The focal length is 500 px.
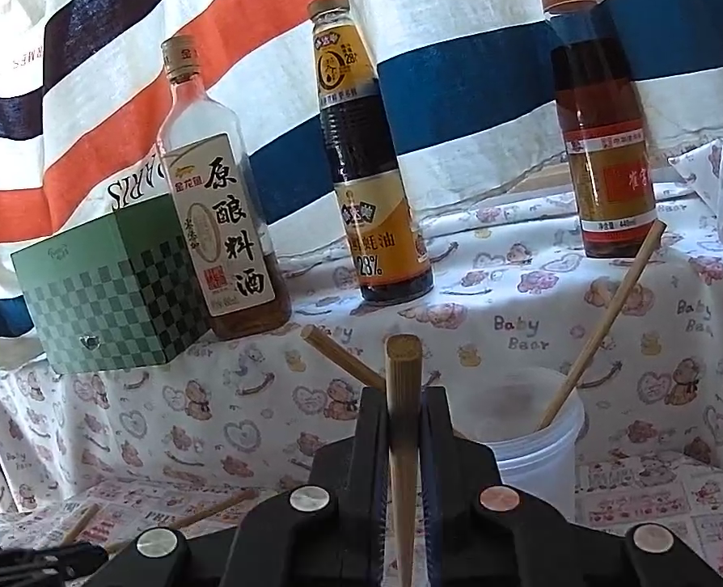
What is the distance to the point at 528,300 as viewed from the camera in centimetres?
32.4

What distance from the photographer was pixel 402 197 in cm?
36.6

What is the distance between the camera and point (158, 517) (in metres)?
0.420

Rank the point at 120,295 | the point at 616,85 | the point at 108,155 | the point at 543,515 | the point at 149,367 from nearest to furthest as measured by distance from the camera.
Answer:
the point at 543,515 → the point at 616,85 → the point at 120,295 → the point at 149,367 → the point at 108,155

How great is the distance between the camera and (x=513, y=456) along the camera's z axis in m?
0.246

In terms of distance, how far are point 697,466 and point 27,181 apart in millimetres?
742

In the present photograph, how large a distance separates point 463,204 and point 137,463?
41.5cm

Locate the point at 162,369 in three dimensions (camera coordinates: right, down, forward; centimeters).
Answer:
(-18.1, 7.0, 42.3)

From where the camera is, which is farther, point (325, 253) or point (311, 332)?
point (325, 253)

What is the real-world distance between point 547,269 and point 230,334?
0.867ft

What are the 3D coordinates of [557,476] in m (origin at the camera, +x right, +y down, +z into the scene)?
(0.112, 0.108, 0.259)

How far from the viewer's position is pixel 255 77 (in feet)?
1.273

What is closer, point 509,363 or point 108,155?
point 509,363

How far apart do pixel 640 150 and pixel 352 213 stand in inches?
8.76

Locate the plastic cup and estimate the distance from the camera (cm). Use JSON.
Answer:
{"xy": [534, 454], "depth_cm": 24.5}

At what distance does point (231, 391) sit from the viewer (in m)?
0.405

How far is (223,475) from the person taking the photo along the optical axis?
436 mm

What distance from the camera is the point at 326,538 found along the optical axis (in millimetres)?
75
